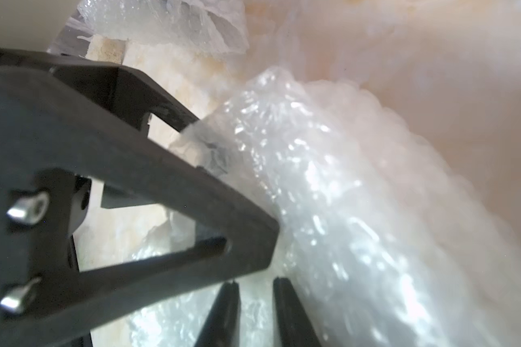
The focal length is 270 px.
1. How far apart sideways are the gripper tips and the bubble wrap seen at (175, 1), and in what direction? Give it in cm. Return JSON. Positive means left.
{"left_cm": 6.1}
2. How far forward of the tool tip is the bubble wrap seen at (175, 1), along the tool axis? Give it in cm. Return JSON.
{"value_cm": 15.7}
